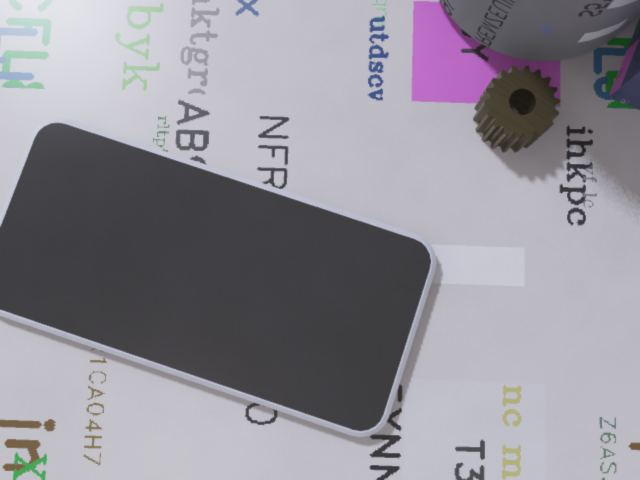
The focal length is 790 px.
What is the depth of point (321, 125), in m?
0.276
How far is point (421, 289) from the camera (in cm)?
26.0
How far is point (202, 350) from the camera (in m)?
0.258
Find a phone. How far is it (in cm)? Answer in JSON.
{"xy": [211, 276], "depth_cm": 26.1}
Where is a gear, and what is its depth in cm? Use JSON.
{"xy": [523, 100], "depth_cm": 26.6}
